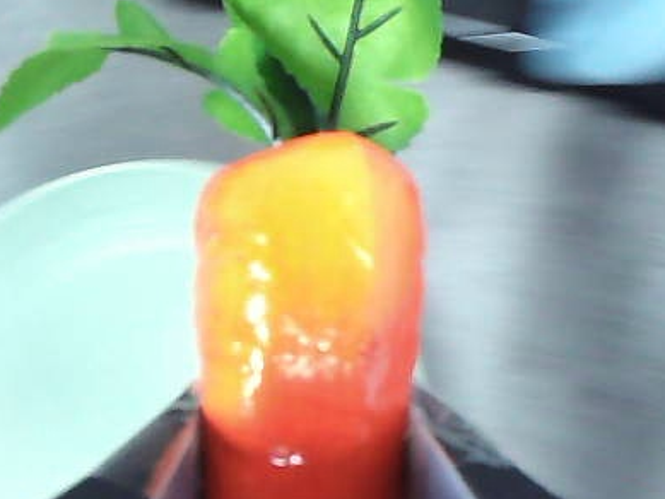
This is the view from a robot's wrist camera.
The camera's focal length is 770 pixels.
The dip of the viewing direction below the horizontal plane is 65°.
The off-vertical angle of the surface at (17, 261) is 89°.
